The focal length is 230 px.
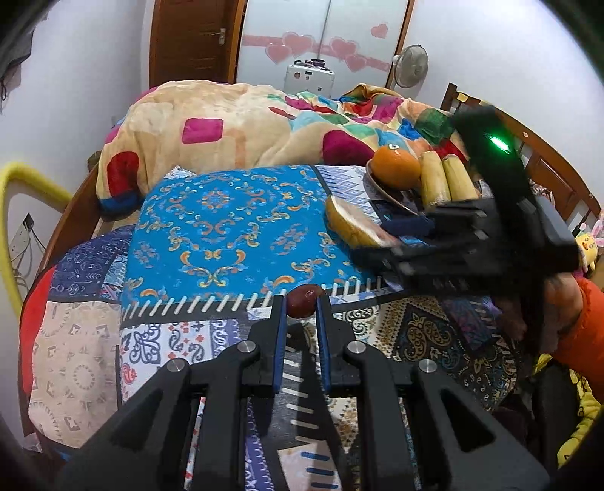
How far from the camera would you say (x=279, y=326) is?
93mm

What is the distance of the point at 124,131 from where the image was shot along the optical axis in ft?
1.297

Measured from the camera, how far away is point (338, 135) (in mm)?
460

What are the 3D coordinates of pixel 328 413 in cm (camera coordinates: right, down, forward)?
(1.5, 9.5, 10.4)

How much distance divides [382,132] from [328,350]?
2.327 ft

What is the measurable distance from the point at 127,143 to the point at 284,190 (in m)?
0.455

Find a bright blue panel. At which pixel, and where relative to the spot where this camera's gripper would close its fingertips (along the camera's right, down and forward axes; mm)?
[234,230], offset (-61, -46, 72)

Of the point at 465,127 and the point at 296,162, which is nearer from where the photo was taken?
the point at 465,127

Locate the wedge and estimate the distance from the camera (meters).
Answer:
[347, 226], 0.199 meters

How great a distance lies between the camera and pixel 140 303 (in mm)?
135

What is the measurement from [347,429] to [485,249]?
124 mm

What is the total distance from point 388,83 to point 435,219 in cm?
222.3

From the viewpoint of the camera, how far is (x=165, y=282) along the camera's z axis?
15.1cm

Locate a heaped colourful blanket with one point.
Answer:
[234,128]

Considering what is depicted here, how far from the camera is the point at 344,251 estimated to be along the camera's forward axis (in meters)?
0.203

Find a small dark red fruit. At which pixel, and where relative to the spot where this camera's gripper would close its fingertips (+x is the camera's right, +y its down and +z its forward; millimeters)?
[304,304], offset (1, -2, -8)

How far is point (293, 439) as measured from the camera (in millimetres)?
90

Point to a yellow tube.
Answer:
(23, 170)

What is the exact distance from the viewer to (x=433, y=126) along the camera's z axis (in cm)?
65.9

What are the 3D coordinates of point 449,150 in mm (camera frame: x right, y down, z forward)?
(490, -309, 616)

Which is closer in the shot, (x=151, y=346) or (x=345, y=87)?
(x=151, y=346)

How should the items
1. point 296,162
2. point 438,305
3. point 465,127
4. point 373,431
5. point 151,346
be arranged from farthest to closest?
point 296,162, point 438,305, point 151,346, point 465,127, point 373,431

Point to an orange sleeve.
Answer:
(581, 324)
